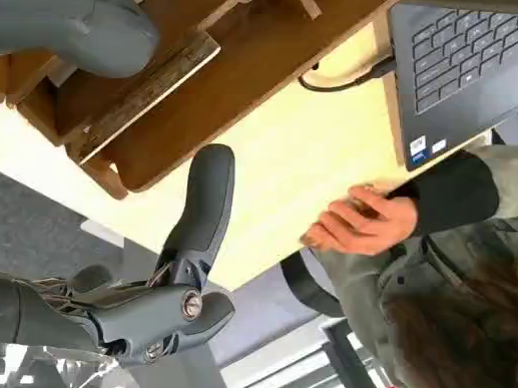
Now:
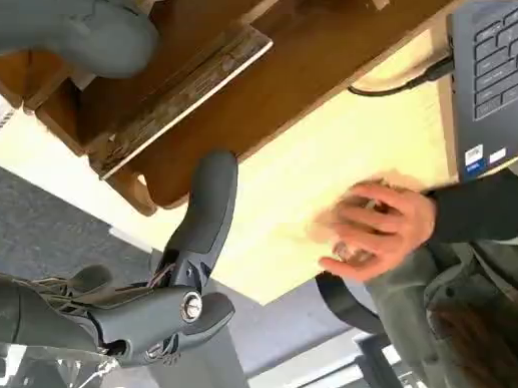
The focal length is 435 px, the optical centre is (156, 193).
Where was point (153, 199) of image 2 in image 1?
[124, 183]
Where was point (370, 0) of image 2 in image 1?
[305, 11]
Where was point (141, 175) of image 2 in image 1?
[113, 164]
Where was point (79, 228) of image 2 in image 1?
[50, 224]
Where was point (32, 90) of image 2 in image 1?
[14, 87]
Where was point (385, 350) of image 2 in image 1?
[349, 336]
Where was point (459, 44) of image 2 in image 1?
[399, 45]
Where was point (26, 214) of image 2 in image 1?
out of view
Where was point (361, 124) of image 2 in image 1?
[315, 118]
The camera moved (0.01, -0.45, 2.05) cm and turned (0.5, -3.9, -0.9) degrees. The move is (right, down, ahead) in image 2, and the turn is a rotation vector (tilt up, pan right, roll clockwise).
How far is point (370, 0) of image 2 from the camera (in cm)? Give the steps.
Same point in image 1: (305, 11)
Lens distortion: small
Corrected for the turn = (305, 11) rotated by (-0.5, 3.9, 0.9) degrees = (341, 13)
Shift in x = 341 - 370 = -29 px
Pixels from centre = 341 - 156 = 185 px
Depth = (focal length · move right - pixels from centre · move ahead) / shift = (435 · 0.01 - 185 · 2.05) / (-29) = (4.35 - 379.25) / (-29) = -374.9 / (-29) = 12.9 cm
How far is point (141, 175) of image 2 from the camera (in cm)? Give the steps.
Same point in image 1: (113, 164)
Lens distortion: small
Corrected for the turn = (113, 164) rotated by (-0.5, 3.9, 0.9) degrees = (143, 167)
Shift in y = 167 - 175 = -8 px, too small to triangulate
Depth ≈ 17.3 cm
